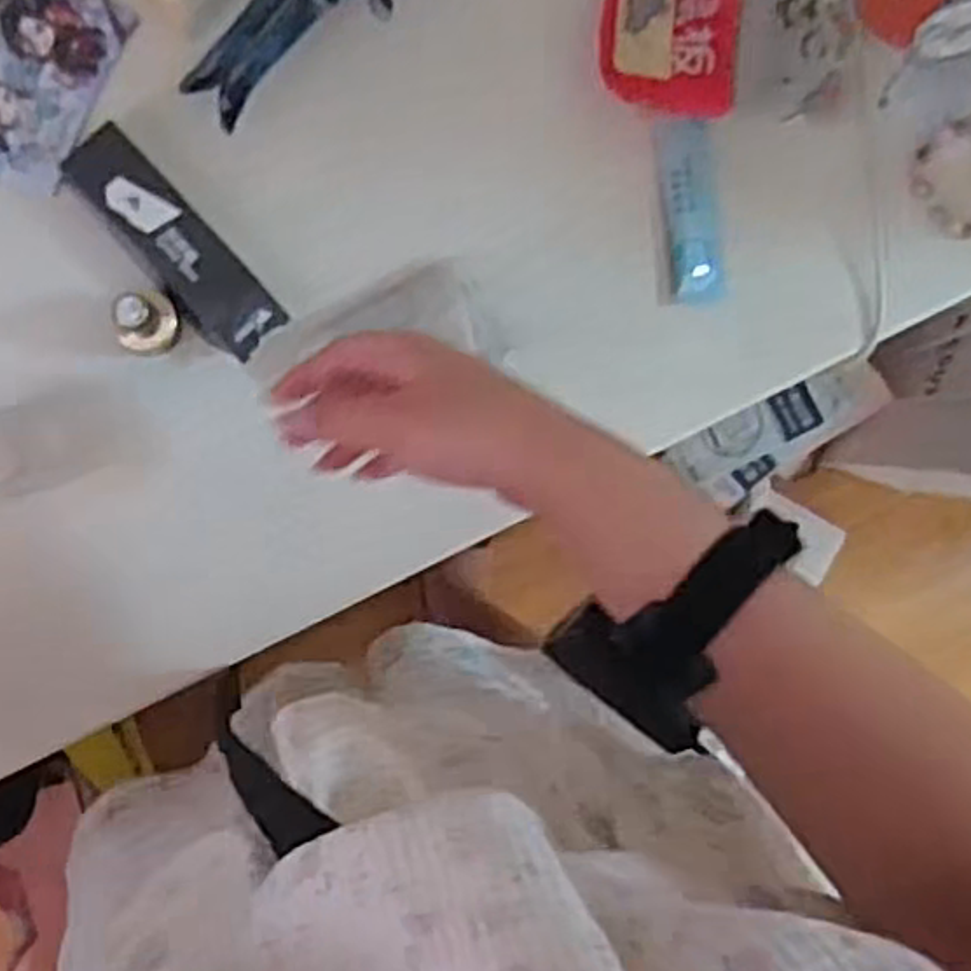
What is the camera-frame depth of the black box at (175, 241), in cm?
61.2
